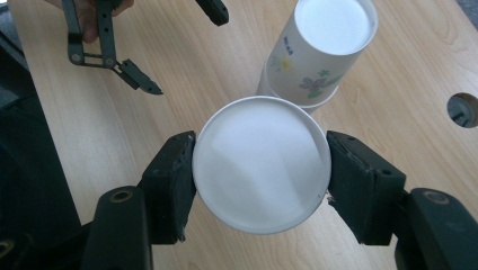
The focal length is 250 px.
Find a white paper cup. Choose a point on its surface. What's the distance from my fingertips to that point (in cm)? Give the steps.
Where the fingertips would meet: pixel (257, 149), depth: about 11.2 cm
White paper cup: pixel (330, 26), depth: about 15.8 cm
Forward = object depth - fingertip depth = 15.8 - 11.2 = 4.6 cm
Right of the fingertips: about 5.1 cm
Down from the fingertips: about -7.7 cm
Straight-line distance = sqrt(forward^2 + right^2 + down^2) = sqrt(4.6^2 + 5.1^2 + (-7.7)^2) = 10.3 cm
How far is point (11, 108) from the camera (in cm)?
41.9
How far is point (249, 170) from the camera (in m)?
0.094
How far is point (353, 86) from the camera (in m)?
0.334
